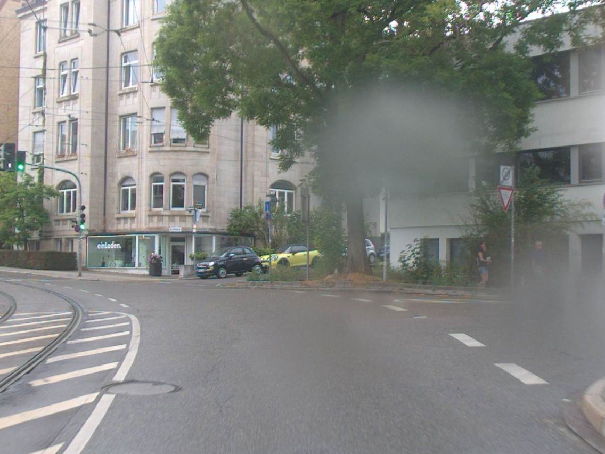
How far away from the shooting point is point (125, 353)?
1125cm

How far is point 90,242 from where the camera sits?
2077 inches

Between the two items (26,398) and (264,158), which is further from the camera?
(264,158)

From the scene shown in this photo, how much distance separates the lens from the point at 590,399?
743 cm

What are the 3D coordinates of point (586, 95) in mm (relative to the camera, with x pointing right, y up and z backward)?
(10384, 4587, -31388)

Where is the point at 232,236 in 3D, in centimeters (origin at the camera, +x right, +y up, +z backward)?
(-419, -55, -5176)

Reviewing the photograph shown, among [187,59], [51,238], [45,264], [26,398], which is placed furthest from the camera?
[51,238]

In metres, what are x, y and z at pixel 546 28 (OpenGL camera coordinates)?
(7.67, 5.94, -26.95)

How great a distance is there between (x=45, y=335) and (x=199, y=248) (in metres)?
42.2

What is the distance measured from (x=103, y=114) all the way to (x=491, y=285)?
113 feet

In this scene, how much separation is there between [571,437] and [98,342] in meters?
7.69

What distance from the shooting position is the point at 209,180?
5045 centimetres

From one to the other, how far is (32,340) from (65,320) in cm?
370

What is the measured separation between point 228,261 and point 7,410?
35.2 meters

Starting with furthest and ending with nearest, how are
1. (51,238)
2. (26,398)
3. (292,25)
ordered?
(51,238) > (292,25) > (26,398)

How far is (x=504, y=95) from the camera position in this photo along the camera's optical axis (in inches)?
1069

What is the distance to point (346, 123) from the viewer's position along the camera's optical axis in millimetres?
27376

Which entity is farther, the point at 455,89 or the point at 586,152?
the point at 586,152

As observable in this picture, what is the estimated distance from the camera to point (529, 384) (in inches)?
344

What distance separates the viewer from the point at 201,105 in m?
32.7

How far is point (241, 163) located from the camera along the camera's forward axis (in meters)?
52.7

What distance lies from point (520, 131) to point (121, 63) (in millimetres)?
31018
